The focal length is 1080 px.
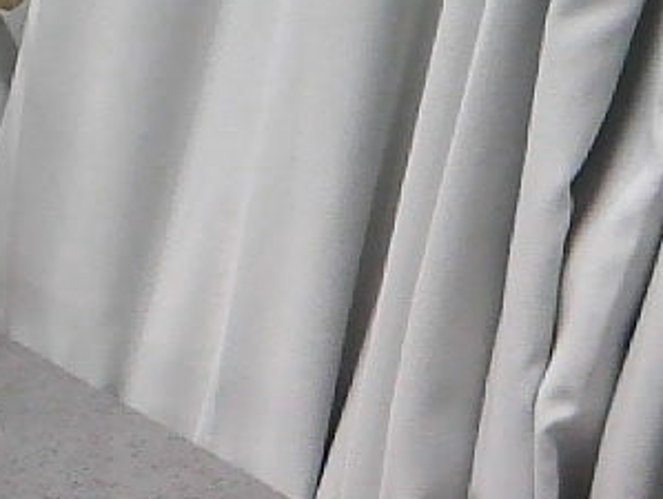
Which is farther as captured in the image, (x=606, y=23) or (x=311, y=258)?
(x=311, y=258)

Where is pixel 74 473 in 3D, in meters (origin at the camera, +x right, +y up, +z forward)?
(-0.155, -0.137, 0.684)

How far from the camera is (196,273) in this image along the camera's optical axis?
0.779m

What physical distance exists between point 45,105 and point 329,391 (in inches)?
12.12

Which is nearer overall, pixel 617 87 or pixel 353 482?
pixel 617 87

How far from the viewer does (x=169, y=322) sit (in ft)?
2.607

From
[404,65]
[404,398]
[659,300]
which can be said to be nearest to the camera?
[659,300]

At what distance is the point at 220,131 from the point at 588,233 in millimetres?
310

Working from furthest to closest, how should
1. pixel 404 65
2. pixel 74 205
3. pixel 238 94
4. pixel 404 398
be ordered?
pixel 74 205
pixel 238 94
pixel 404 65
pixel 404 398

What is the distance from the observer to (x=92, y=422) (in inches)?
29.95

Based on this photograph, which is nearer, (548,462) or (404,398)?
(548,462)

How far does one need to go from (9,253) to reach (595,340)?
0.499 m

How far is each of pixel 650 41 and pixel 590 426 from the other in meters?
0.205

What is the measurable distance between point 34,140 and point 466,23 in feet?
1.241

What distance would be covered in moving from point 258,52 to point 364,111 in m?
0.104

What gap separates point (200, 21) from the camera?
0.782 m

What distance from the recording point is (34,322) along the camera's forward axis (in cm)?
86.3

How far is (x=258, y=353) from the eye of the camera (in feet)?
2.377

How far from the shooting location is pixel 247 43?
2.454 ft

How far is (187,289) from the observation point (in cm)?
78.5

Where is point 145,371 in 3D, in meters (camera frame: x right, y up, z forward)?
(-0.134, -0.089, 0.809)

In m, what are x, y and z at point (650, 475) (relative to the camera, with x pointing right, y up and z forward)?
(0.164, -0.117, 0.543)

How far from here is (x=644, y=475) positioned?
543mm
